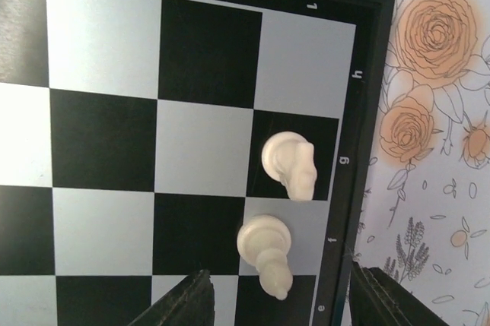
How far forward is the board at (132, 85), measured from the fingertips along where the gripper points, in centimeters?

3.3 cm

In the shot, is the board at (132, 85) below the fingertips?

No

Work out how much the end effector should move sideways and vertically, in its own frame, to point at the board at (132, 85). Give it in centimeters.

Left 5.1 cm and up 5.2 cm

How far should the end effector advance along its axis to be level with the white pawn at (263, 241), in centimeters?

2.0 cm

